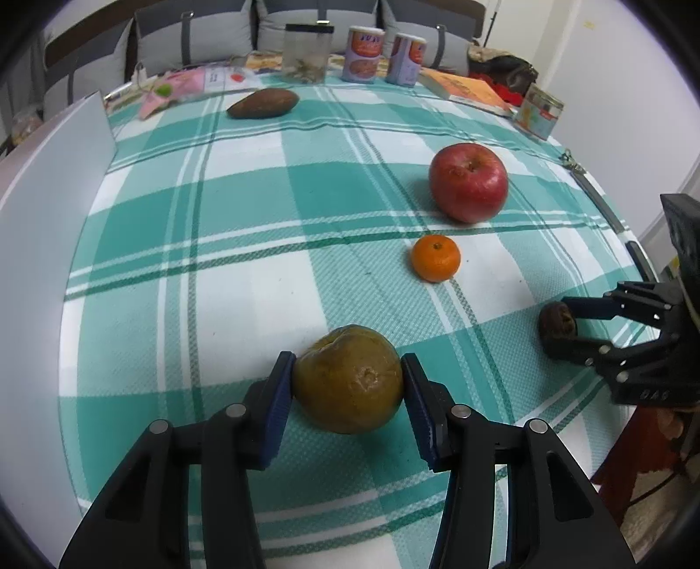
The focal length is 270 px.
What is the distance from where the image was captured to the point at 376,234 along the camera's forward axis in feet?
0.626

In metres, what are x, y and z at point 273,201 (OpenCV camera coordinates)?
(-0.057, -0.068, 0.196)

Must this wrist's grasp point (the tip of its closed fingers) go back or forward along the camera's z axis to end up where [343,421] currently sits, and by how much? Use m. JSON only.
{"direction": "back", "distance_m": 0.039}

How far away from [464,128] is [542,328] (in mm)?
341

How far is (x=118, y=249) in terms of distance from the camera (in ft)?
0.513

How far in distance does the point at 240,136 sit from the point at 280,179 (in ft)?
0.338

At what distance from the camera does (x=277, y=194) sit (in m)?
0.201

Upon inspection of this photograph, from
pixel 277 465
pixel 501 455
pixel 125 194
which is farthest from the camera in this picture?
pixel 125 194

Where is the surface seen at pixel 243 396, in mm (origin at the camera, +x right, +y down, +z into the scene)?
(-53, 55, 124)

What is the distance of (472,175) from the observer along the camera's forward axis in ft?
0.560

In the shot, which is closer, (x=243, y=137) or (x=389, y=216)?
(x=389, y=216)

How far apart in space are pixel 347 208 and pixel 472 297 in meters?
0.114

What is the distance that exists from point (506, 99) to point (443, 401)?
1.487m

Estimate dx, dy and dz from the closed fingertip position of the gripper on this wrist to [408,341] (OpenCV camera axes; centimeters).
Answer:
(3.6, -0.5, 2.2)

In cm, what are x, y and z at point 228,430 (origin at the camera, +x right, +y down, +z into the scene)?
(-3.3, 4.0, 6.3)

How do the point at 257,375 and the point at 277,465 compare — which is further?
the point at 257,375

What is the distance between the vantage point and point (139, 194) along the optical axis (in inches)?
7.42

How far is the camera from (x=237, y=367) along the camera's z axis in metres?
0.132

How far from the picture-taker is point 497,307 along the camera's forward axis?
173 millimetres

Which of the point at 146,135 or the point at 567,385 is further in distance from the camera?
the point at 146,135

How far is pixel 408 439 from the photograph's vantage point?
123mm

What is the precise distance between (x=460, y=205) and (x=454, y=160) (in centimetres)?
3.6

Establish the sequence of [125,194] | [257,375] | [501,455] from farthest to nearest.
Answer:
1. [125,194]
2. [257,375]
3. [501,455]

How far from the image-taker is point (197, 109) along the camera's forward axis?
29.0cm

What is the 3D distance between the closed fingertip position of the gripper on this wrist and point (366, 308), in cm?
3.9

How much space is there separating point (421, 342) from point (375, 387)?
0.069 metres

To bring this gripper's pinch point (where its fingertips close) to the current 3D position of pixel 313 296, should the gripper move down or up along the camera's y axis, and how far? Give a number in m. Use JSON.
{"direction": "up", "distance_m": 0.031}
